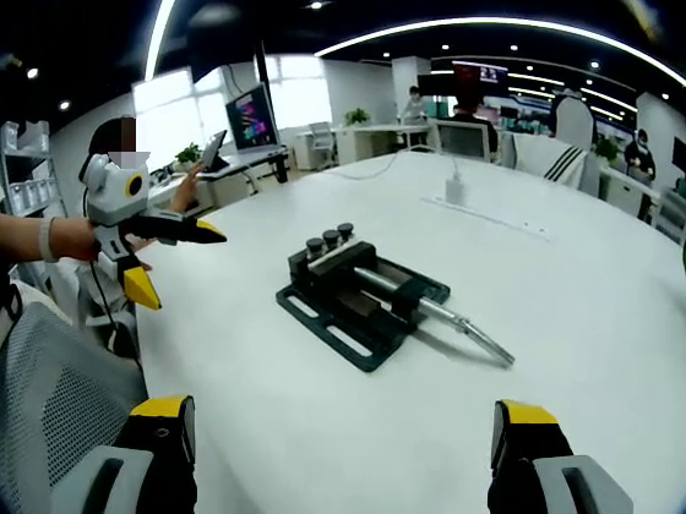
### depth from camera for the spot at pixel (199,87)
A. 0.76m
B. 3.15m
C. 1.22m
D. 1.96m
B

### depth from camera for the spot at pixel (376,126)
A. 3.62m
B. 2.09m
A

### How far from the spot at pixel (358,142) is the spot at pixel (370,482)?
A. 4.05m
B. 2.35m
A

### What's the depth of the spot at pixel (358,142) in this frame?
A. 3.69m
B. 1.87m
A

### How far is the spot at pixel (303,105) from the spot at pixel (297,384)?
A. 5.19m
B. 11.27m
A

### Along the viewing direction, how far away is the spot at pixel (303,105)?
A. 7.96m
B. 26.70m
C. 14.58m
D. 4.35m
D

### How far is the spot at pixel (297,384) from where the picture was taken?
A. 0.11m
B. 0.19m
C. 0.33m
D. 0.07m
B

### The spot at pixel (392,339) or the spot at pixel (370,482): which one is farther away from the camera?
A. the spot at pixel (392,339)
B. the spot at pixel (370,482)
A

